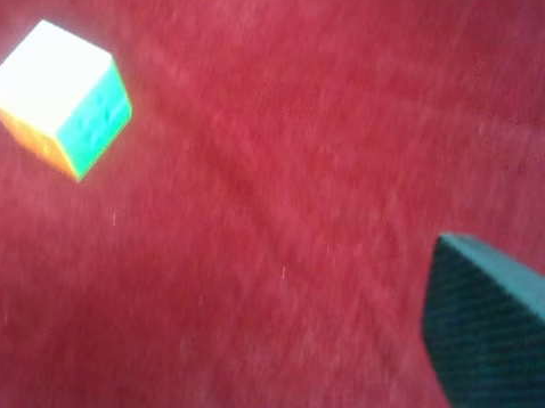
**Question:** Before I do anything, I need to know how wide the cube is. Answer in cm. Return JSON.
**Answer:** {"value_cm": 8.0}

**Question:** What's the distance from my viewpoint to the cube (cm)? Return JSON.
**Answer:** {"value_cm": 38.7}

